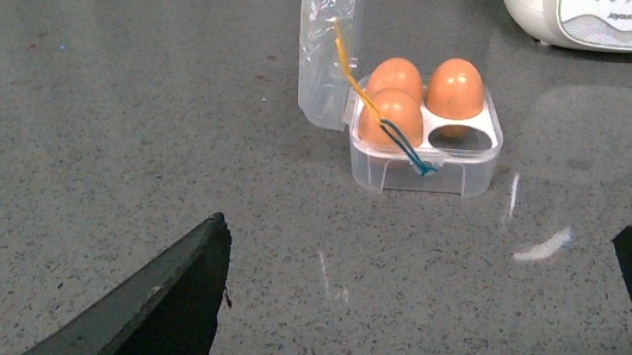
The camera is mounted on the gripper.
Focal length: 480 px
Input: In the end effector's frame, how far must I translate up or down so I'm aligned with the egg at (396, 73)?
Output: Down by 6.1 cm
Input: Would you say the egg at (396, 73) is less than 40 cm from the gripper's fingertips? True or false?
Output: True
